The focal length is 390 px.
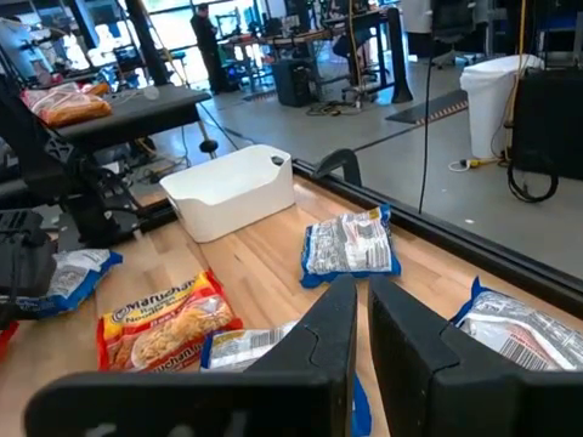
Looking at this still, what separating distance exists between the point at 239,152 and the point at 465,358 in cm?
67.1

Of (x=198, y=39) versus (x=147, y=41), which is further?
(x=198, y=39)

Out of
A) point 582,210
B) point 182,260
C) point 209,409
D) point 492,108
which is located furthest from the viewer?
point 492,108

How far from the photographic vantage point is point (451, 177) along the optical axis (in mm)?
2567

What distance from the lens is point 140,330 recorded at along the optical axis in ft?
1.340

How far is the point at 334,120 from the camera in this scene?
4.415 meters

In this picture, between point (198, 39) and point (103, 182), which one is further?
point (198, 39)

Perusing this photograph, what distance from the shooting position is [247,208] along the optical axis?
61.5cm

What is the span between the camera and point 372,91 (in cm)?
477.6

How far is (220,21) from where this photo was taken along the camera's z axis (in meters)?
4.980

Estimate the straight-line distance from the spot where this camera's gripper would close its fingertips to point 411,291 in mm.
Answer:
333

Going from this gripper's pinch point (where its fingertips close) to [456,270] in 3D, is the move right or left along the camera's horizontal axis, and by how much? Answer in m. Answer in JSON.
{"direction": "right", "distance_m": 0.166}

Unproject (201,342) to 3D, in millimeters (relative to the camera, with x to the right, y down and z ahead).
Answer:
(-88, 122, 393)

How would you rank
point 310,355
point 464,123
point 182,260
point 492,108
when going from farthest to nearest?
point 464,123, point 492,108, point 182,260, point 310,355

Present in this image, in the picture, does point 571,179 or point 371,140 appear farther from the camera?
point 371,140

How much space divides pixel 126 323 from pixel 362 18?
4867 millimetres

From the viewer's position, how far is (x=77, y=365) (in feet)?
1.429

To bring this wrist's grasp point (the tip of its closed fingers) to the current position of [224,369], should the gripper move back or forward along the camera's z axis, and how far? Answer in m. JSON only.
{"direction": "forward", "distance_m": 0.229}

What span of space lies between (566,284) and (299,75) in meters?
5.278

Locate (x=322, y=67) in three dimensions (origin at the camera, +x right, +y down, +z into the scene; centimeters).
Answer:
(43.9, -209.8, 542.1)

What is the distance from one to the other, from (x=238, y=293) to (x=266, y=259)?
0.071m

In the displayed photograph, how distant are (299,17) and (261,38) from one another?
535 millimetres

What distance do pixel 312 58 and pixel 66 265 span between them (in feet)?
16.818

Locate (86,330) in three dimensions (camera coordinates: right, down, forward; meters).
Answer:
(-0.242, 0.134, 0.487)

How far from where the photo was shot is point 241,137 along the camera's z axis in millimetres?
4451

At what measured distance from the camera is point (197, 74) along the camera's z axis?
5.268 m

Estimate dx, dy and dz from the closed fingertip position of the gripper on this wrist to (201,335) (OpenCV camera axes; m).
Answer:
(-0.108, 0.096, 0.285)
